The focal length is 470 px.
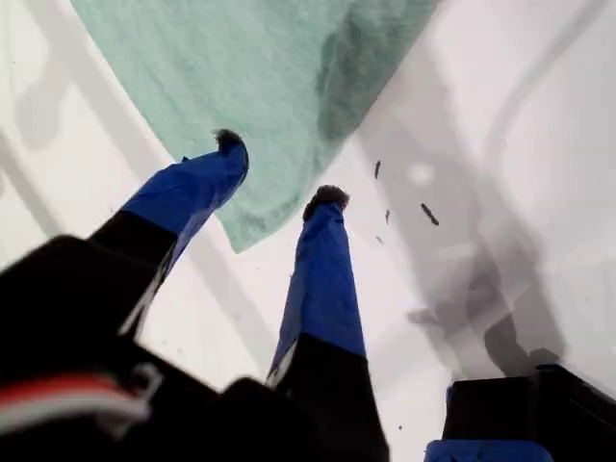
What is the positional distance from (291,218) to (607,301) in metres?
0.18

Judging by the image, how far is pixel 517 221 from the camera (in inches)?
9.22

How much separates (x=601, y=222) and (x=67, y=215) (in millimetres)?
404

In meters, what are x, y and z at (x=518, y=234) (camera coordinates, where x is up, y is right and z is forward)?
(-0.002, 0.106, 0.236)

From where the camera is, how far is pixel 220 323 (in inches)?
14.96

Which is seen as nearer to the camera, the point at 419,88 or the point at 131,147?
the point at 419,88

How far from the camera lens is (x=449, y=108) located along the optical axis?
0.743 ft

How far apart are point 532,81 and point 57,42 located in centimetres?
32.8

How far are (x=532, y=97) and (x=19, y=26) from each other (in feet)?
1.22

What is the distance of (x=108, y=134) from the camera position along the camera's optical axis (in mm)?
367

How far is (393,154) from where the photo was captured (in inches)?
9.78

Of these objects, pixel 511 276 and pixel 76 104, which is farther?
pixel 76 104

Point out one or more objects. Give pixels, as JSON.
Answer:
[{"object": "shirt", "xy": [261, 87]}]

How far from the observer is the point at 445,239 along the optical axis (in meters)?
0.26

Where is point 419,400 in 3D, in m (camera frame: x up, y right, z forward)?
(-0.109, 0.073, 0.306)

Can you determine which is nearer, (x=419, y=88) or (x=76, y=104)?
(x=419, y=88)

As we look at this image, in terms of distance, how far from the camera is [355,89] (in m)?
0.24

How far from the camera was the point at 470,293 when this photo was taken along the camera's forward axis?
261 millimetres
